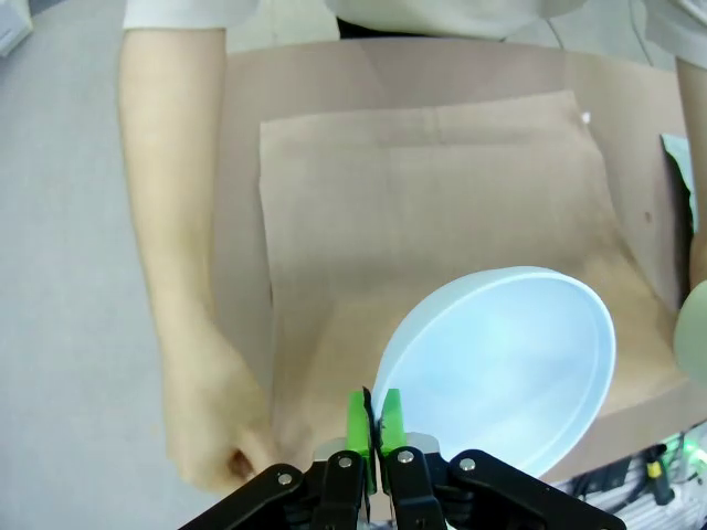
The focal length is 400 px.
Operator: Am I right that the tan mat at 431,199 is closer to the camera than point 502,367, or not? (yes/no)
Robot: No.
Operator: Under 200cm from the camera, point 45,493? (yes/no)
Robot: Yes.
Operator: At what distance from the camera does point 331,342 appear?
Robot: 42.2cm.
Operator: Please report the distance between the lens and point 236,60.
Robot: 40.2cm.
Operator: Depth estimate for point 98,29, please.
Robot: 107.4cm.
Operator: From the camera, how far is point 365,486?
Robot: 9.6cm.
